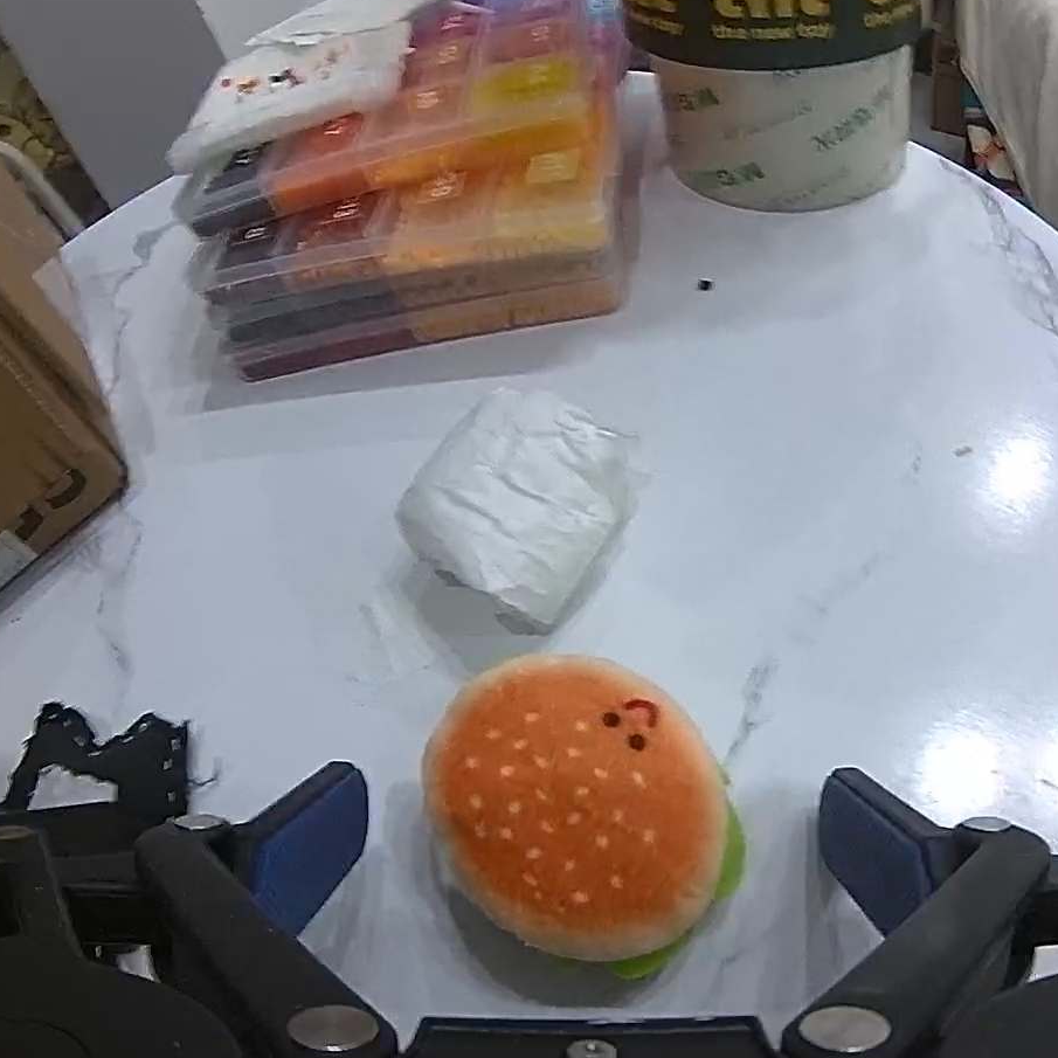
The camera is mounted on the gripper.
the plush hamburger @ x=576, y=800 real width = 52 millimetres
